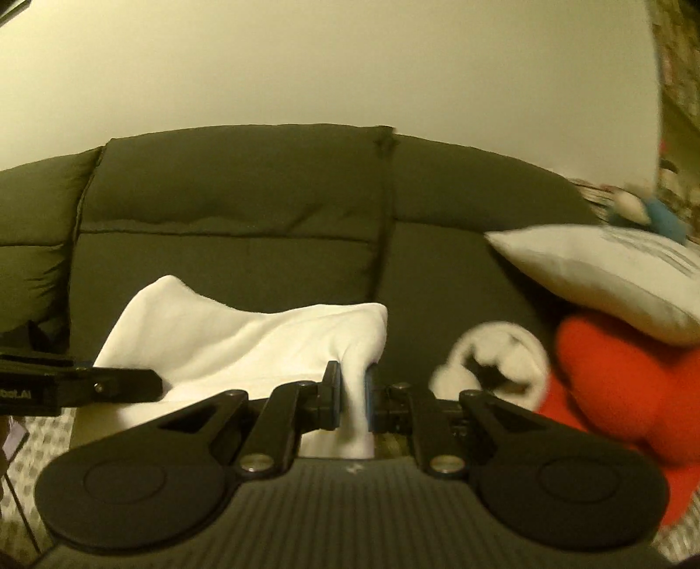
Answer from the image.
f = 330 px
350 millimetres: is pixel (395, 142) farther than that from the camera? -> yep
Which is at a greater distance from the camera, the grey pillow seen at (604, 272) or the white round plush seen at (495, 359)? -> the white round plush
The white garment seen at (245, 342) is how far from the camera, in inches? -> 7.4 inches
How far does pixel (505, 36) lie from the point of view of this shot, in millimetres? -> 558 millimetres
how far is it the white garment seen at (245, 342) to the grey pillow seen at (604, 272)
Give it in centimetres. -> 36.9 centimetres
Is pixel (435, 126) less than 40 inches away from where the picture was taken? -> yep
